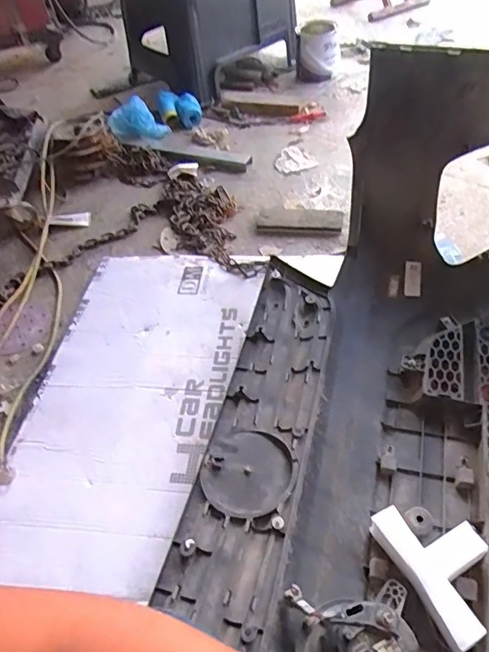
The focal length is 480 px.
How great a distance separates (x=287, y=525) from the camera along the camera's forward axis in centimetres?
65.2

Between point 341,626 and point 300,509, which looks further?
point 300,509

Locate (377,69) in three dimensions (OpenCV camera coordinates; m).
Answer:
(0.268, -0.515, 0.969)

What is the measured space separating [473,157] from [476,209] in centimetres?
24.1

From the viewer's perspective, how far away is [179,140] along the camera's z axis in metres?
1.537

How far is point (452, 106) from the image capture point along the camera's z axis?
0.956 m

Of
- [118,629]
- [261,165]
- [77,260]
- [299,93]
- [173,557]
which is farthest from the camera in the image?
[299,93]

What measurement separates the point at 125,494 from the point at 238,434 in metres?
0.205

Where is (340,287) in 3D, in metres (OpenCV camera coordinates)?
(0.190, -0.075, 0.949)

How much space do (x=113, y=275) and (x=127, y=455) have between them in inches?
19.46

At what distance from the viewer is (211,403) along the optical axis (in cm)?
87.9

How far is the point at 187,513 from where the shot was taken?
691mm

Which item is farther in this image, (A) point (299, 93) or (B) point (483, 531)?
(A) point (299, 93)

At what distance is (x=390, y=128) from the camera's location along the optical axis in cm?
100.8

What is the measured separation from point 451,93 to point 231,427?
0.776 meters

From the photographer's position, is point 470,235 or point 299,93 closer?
point 470,235

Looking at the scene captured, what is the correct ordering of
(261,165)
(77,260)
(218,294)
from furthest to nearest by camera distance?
1. (261,165)
2. (77,260)
3. (218,294)

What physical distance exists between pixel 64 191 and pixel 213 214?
473mm

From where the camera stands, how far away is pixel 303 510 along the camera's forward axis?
69.2cm

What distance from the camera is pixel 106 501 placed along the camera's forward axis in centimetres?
77.2

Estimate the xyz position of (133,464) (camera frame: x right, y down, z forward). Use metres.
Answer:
(-0.187, 0.234, 0.821)

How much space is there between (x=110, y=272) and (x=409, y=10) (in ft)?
5.965

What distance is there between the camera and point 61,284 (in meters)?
1.194
